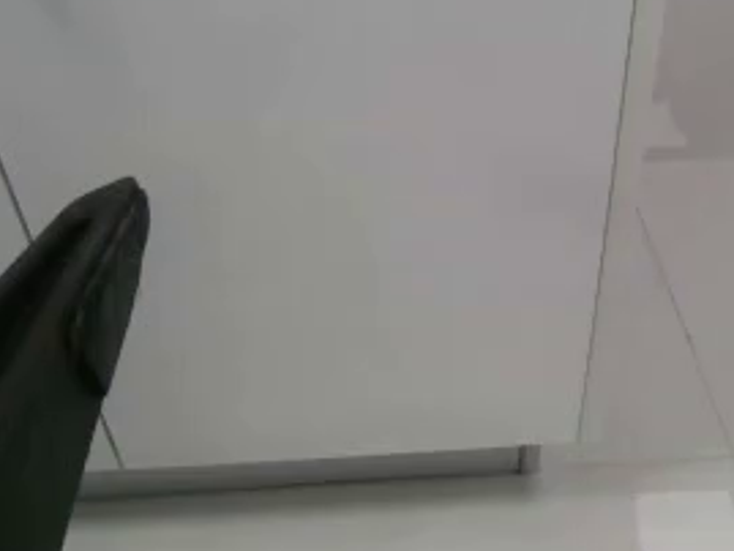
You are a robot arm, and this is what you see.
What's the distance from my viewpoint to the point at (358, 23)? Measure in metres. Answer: About 0.497 m from the camera.
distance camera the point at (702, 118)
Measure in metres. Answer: Roughly 1.188 m.
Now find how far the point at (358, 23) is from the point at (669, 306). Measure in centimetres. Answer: Estimated: 58.0 cm.
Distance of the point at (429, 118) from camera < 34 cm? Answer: nope
